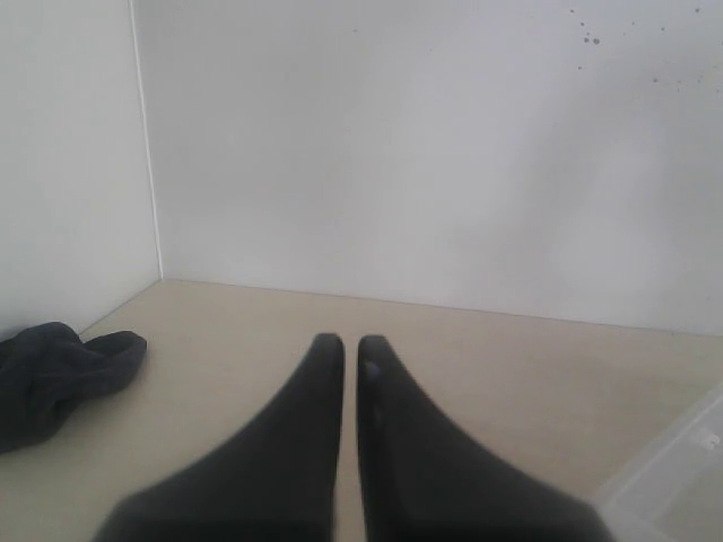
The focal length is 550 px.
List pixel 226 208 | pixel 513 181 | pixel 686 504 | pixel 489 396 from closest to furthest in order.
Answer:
pixel 686 504, pixel 489 396, pixel 513 181, pixel 226 208

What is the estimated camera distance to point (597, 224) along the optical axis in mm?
640

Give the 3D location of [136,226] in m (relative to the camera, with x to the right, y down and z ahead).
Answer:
(-0.298, -0.026, 0.747)

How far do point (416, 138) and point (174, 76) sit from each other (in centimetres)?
31.5

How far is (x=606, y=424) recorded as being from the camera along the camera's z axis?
493 millimetres

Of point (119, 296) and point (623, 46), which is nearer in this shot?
point (623, 46)

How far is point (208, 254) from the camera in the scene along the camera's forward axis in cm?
78.8

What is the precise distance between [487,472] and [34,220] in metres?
0.62

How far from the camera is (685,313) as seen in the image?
65.5 centimetres

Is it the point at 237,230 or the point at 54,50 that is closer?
the point at 54,50

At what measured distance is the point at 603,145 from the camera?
0.61m

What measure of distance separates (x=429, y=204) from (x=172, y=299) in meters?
0.37

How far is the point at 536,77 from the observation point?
23.39 inches

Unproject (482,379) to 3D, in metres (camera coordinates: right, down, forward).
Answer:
(0.124, 0.135, 0.560)

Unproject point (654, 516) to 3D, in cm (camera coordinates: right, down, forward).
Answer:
(20.1, 18.4, 38.2)

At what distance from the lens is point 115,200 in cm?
70.1

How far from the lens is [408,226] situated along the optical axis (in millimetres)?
693

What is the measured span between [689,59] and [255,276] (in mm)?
570

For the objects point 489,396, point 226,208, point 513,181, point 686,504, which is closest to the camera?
point 686,504

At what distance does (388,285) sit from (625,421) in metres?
0.32

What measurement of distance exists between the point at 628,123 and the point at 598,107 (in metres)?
0.04

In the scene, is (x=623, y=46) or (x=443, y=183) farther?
(x=443, y=183)

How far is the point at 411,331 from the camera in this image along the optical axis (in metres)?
0.66
